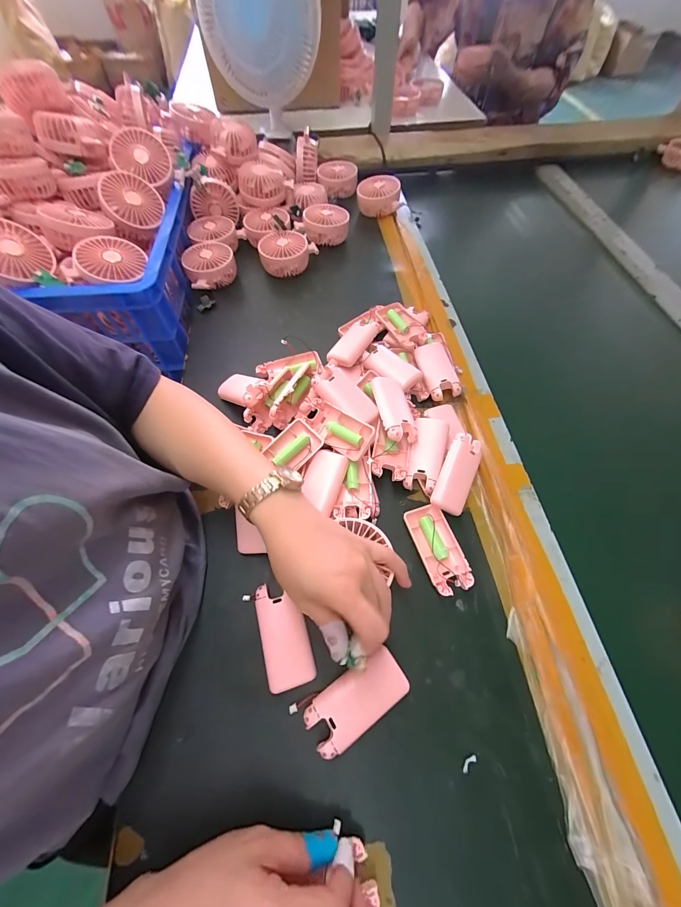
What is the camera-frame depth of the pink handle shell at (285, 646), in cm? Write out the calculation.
Edge pixels: (264, 584), (283, 693)
Physical size parallel to the image plane ≈ 10.9 cm
Apparent size = √((283 − 264)² + (693 − 584)²) = 111 px
Focal length ≈ 320 px
Distance from the camera = focal length × physical size ÷ apparent size = 320 × 10.9 ÷ 111 = 31.4 cm
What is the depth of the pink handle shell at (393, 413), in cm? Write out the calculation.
Edge pixels: (387, 377), (410, 443)
Physical size parallel to the image plane ≈ 8.8 cm
Apparent size = √((410 − 387)² + (443 − 377)²) = 70 px
Distance from the camera = focal length × physical size ÷ apparent size = 320 × 8.8 ÷ 70 = 40.2 cm
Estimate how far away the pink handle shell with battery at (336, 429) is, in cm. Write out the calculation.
Edge pixels: (299, 411), (370, 447)
Physical size parallel to the image plane ≈ 9.8 cm
Apparent size = √((370 − 299)² + (447 − 411)²) = 80 px
Distance from the camera = focal length × physical size ÷ apparent size = 320 × 9.8 ÷ 80 = 39.2 cm
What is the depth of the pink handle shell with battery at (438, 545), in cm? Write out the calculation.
Edge pixels: (412, 509), (452, 595)
Physical size parallel to the image plane ≈ 10.7 cm
Apparent size = √((452 − 412)² + (595 − 509)²) = 95 px
Distance from the camera = focal length × physical size ÷ apparent size = 320 × 10.7 ÷ 95 = 36.0 cm
